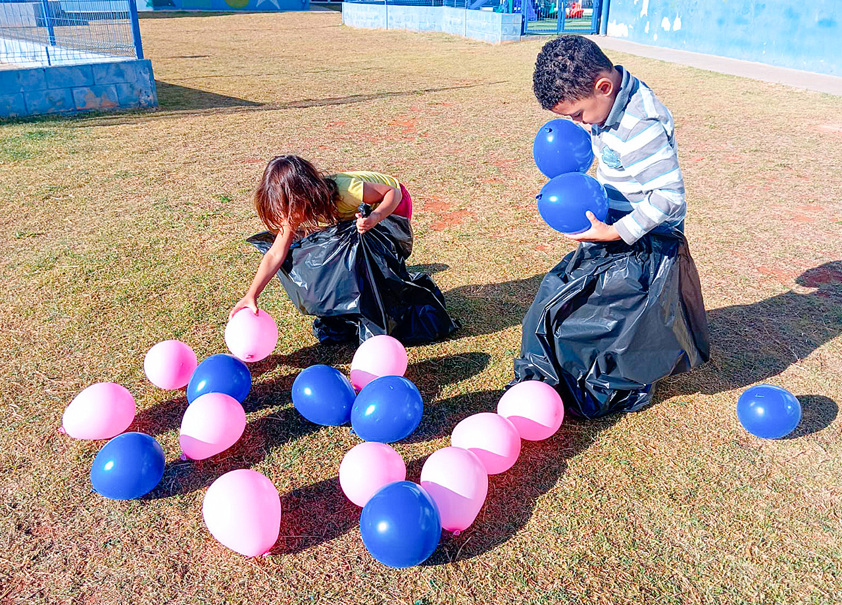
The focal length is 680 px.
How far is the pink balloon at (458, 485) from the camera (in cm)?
247.5
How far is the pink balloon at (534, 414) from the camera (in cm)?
293.4
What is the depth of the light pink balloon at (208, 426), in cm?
279.3
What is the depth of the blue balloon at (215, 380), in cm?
310.4
